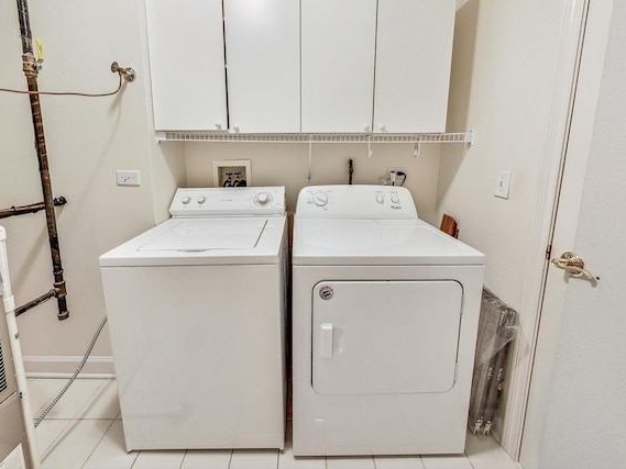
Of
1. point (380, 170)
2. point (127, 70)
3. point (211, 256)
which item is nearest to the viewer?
point (211, 256)

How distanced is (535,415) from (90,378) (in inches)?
90.8

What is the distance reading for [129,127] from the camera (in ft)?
5.77

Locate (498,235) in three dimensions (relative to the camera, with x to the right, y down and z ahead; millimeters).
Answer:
(854, 5, 1611)

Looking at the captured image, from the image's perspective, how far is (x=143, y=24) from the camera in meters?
1.69

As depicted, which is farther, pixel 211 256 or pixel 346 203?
pixel 346 203

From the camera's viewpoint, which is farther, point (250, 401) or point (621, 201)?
point (250, 401)

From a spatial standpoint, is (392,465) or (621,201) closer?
(621,201)

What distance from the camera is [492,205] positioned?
1663mm

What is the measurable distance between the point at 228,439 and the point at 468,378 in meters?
1.07

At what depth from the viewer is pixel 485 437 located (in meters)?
1.67

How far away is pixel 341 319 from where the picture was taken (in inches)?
53.6

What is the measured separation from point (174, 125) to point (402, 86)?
122 cm

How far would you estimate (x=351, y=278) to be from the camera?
133cm

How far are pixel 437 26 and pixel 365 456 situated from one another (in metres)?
2.09

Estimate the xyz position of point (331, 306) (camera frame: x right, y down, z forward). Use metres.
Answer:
(0.07, 0.28, 1.35)

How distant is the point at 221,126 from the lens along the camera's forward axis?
1.81 metres

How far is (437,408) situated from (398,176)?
1387 millimetres

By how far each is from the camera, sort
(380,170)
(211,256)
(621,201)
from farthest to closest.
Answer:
1. (380,170)
2. (211,256)
3. (621,201)

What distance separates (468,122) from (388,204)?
0.61 m

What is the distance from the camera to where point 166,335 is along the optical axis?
1363 mm

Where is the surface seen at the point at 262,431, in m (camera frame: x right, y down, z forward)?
(-0.22, 0.86, 1.50)

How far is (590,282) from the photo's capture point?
1.09m
